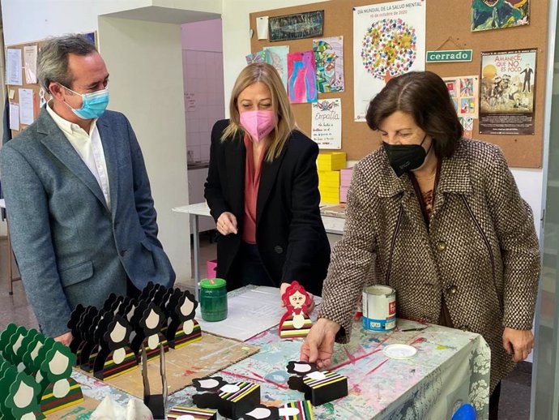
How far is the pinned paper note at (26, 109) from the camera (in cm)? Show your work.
Edge pixels: (25, 88), (27, 125)
Real size ~ 30.4 cm
Size in pixels = sqrt((27 - 25)**2 + (125 - 88)**2) = 37 px
Focal length ~ 580 px
Depth = focal length * real size / size in pixels = 580 * 30.4 / 37 = 476.5 cm
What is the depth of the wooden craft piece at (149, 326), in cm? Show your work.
Edge pixels: (138, 305), (138, 358)
Real size ~ 12.4 cm
Size in pixels = 358 - 305 = 53 px
Depth = focal length * real size / size in pixels = 580 * 12.4 / 53 = 135.7 cm
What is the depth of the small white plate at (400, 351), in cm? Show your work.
Edge pixels: (383, 351), (417, 351)
Real size ~ 8.2 cm
Size in pixels = 417 - 383 = 34 px
Depth = focal length * real size / size in pixels = 580 * 8.2 / 34 = 139.9 cm
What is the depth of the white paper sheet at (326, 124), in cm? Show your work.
Edge pixels: (326, 98), (326, 149)
Real size ~ 31.5 cm
Size in pixels = 149 - 98 = 51 px
Depth = focal length * real size / size in pixels = 580 * 31.5 / 51 = 358.2 cm
